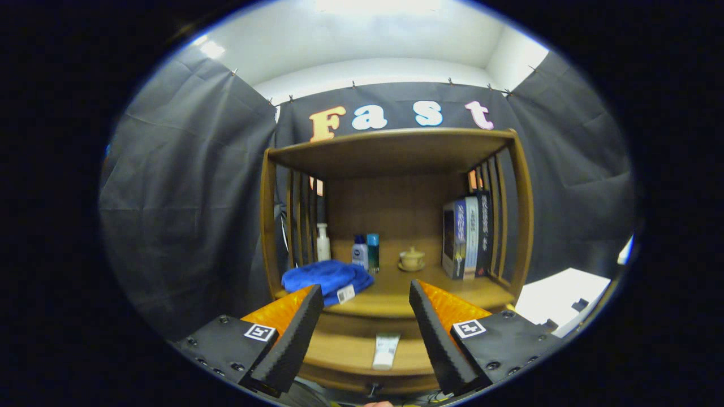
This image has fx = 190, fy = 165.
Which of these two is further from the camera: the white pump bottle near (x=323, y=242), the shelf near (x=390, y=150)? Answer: the white pump bottle
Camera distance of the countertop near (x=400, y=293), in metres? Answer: 0.423 metres
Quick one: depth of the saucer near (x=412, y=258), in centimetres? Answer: 57.2 centimetres
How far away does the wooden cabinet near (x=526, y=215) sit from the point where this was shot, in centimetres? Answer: 26.4 centimetres
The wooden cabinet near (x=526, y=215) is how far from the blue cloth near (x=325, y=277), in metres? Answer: 0.462 metres
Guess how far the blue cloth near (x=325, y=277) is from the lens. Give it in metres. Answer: 0.397 metres
